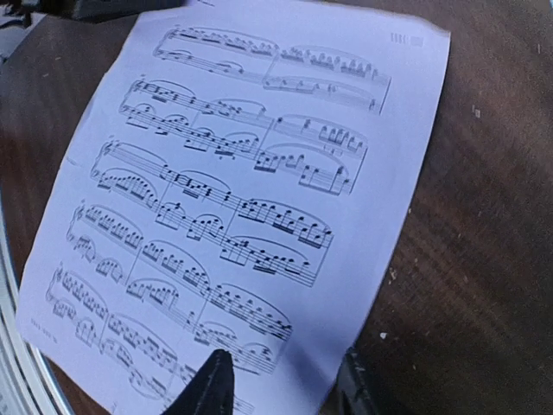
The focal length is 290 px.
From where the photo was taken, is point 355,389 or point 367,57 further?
point 367,57

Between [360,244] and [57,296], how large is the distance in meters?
0.195

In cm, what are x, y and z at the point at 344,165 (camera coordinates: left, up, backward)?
(-3.0, 1.9, -13.6)

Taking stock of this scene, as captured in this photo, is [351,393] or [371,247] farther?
[371,247]

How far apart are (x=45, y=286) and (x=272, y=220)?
0.174m

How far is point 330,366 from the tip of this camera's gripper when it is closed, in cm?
3.5

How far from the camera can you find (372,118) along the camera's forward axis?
138 millimetres

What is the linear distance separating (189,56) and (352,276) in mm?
169

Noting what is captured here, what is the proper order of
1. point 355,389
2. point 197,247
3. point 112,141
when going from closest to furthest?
1. point 355,389
2. point 197,247
3. point 112,141

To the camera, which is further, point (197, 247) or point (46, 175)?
point (46, 175)

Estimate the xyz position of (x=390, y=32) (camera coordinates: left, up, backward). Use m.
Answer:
(-0.067, 0.106, -0.150)

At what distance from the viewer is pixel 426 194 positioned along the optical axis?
0.411ft

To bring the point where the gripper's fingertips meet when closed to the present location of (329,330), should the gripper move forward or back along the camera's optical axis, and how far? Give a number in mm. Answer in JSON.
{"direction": "forward", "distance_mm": 28}

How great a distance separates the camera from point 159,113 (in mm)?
167

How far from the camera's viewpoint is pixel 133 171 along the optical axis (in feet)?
0.525

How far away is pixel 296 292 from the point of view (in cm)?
12.6

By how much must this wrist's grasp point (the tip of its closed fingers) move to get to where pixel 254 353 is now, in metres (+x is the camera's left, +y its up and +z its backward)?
(0.014, -0.014, -0.031)

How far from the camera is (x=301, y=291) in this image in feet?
0.413

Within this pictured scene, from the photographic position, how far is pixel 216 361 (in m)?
0.081

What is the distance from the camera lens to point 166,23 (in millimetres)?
191

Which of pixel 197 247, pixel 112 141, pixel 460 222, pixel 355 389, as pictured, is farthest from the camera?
pixel 112 141

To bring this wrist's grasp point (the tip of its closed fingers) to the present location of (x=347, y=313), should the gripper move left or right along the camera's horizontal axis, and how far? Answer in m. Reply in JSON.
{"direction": "right", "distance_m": 0.027}

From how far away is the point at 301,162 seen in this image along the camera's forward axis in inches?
5.52

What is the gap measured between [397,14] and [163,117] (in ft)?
0.540

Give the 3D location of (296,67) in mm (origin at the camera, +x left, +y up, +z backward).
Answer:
(-9, 78, -155)

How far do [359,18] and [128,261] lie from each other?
0.203 m

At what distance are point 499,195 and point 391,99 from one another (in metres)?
0.075
